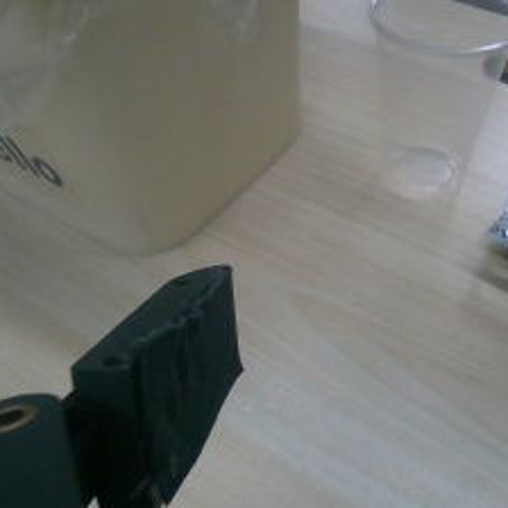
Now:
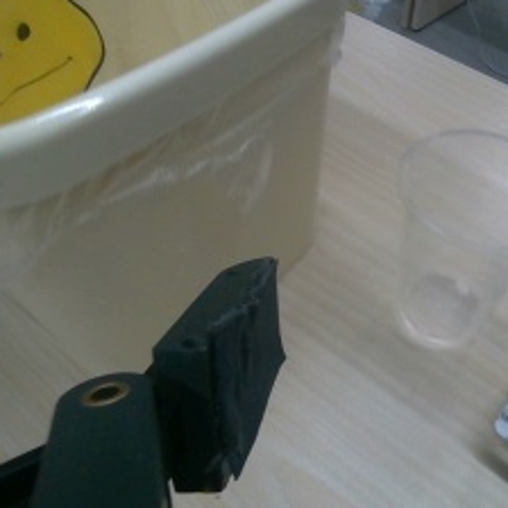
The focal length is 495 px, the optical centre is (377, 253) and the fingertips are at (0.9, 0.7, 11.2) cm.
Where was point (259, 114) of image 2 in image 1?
out of view
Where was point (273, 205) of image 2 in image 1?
[262, 69]
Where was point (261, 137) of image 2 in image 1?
out of view
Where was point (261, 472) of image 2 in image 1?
[277, 304]
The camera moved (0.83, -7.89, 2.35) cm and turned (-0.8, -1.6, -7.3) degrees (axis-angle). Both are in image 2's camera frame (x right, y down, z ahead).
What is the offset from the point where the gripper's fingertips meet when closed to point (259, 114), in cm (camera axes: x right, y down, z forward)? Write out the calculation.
Match in image 1: out of view, so can't triangulate
Depth by eye ~ 16.8 cm
Right of the camera = (x - centre x) * depth / focal length = (259 - 377) * 16.8 / 495 = -4.0 cm
Down from the camera = (y - centre y) * depth / focal length = (114 - 253) * 16.8 / 495 = -4.7 cm
Offset = (right, down, depth) - fingertips = (-4.0, -4.7, 16.8) - (0.9, 0.7, 11.2) = (-4.9, -5.4, 5.6) cm
Between the fingers? no
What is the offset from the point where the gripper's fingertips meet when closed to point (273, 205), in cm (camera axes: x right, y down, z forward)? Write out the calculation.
Match in image 1: (262, 69)
Lens distortion: small
With the camera's turn undone = (262, 69) rotated by (0.8, 1.6, 7.3) degrees = (301, 50)
Shift in y = 50 - 205 = -155 px
Pixels from centre = 50 - 253 = -203 px
Depth = (focal length * move down - pixels from centre * move ahead) / shift = (495 * (-7.89) - (-203) * 2.35) / (-155) = (-3905.55 - (-477.05)) / (-155) = -3428.5 / (-155) = 22.1 cm
Right of the camera = (x - centre x) * depth / focal length = (273 - 377) * 22.1 / 495 = -4.6 cm
Down from the camera = (y - centre y) * depth / focal length = (205 - 253) * 22.1 / 495 = -2.1 cm
Offset = (right, down, depth) - fingertips = (-4.6, -2.1, 22.1) - (0.9, 0.7, 11.2) = (-5.5, -2.8, 10.9) cm
Between the fingers? no
